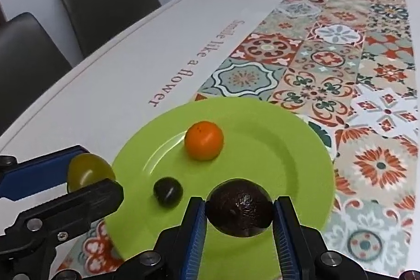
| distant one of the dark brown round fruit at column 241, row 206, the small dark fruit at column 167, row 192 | The small dark fruit |
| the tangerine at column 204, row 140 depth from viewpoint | 11 inches |
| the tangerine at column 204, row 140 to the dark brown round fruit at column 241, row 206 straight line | 6 inches |
